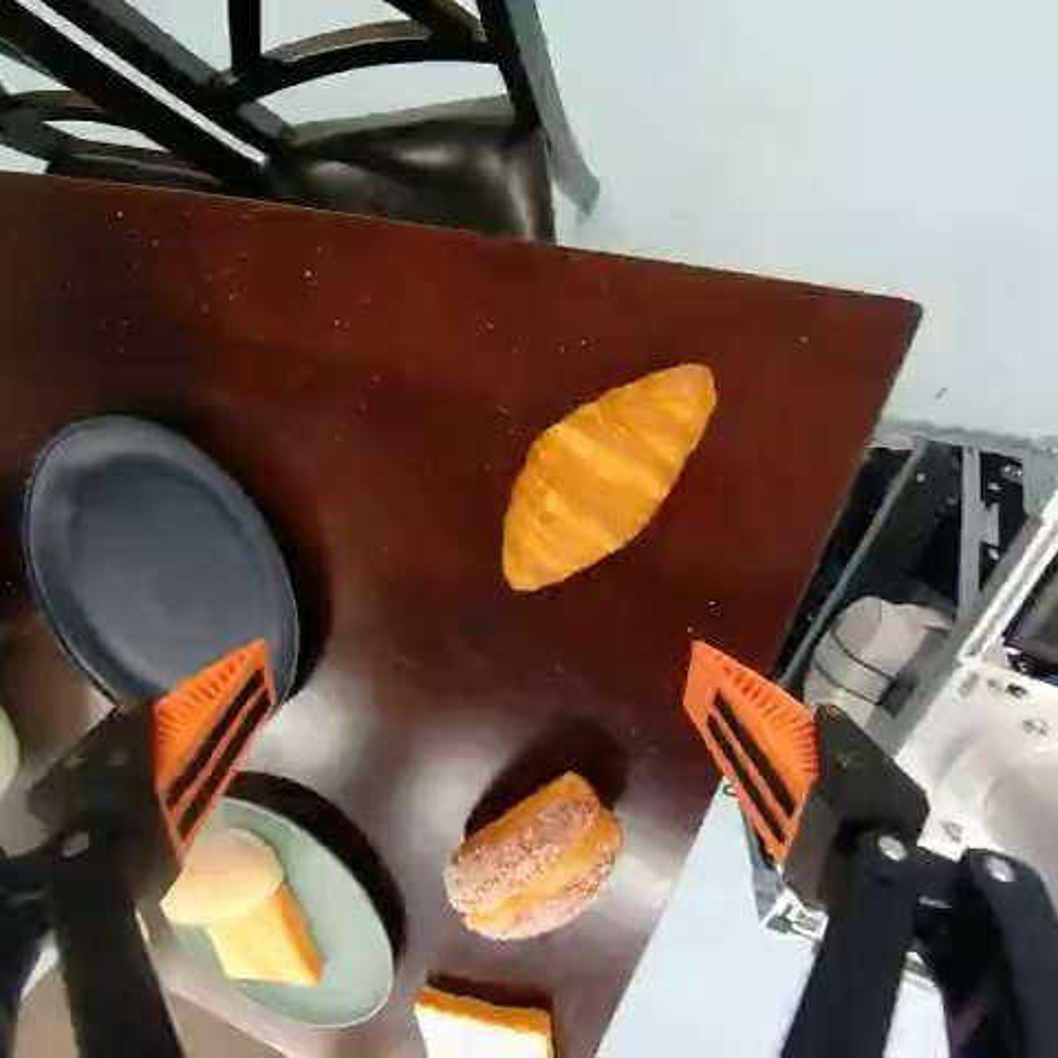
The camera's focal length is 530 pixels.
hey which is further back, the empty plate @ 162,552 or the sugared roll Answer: The empty plate.
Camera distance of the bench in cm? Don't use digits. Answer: Thirty centimetres.
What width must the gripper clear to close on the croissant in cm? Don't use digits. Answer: Seven centimetres.
